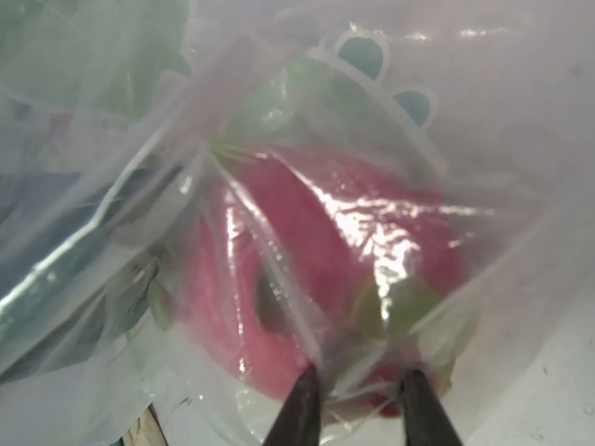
Identify whichever of pixel x=540, y=47 and pixel x=488, y=375 lies farther from the camera.
=> pixel x=488, y=375
Find the distance between pixel x=523, y=72 and the camera. Measure in cm. Roughly is fine. Digits only.
=> 11
What's the camera's distance to pixel x=399, y=423 (cm)? Roughly is fine. Digits only.
=> 16
